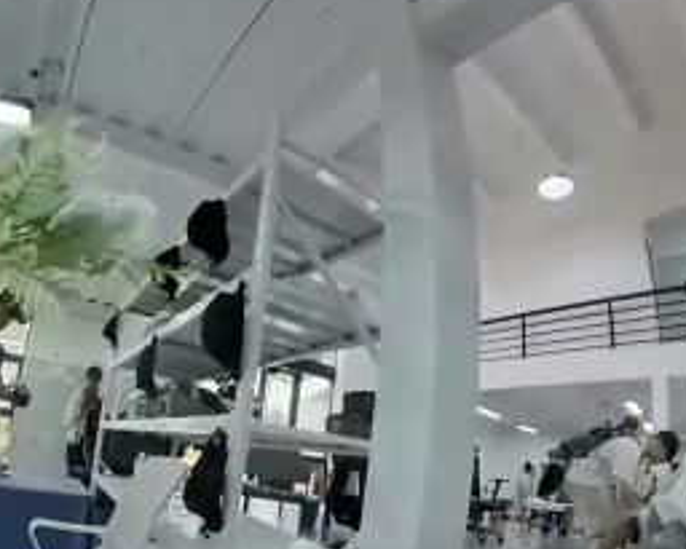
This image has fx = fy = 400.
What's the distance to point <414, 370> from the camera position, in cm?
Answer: Estimated at 118.9 centimetres.
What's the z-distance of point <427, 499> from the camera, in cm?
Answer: It's 99.3 centimetres away.
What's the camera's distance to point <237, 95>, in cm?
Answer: Somewhere near 250.2 centimetres.
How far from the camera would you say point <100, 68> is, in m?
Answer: Close to 2.166 metres.
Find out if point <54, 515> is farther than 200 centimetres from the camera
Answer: No
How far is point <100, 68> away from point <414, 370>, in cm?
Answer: 240.0 centimetres or so.
